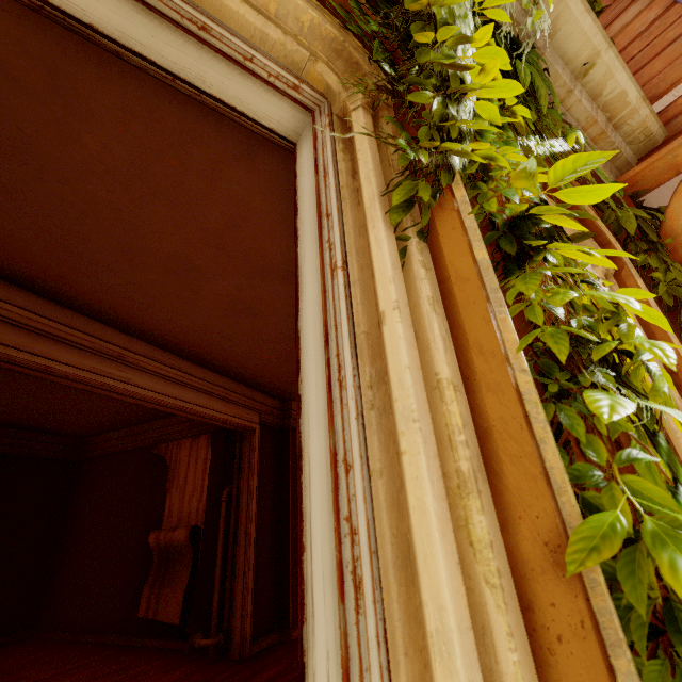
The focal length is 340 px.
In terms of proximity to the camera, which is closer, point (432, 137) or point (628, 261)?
point (432, 137)

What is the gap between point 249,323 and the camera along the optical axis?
4297 mm

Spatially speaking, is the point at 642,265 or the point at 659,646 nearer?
the point at 659,646

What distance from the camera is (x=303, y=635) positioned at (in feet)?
2.53

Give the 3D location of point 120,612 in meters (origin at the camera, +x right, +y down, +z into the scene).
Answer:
(-3.91, 4.82, 6.06)

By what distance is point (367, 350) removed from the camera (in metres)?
0.93

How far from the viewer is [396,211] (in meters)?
1.06

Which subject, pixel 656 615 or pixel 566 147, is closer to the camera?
pixel 656 615

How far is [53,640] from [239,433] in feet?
16.9

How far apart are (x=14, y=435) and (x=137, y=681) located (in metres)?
5.88

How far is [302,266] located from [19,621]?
10114mm

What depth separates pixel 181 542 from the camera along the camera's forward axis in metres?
5.79

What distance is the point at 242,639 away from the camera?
4.74 meters

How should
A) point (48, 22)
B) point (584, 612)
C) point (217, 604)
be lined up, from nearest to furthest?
point (584, 612) < point (48, 22) < point (217, 604)

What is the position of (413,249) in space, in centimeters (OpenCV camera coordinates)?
(22, -28, 104)

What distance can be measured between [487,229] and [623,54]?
416cm

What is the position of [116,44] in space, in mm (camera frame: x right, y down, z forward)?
(-818, -1082, 1243)

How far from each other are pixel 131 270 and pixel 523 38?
11.9 feet

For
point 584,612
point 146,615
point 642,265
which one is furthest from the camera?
point 146,615

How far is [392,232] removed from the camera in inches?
41.6

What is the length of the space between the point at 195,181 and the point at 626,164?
148 inches

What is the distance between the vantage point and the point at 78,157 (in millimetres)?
2297

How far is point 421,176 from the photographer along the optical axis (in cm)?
108
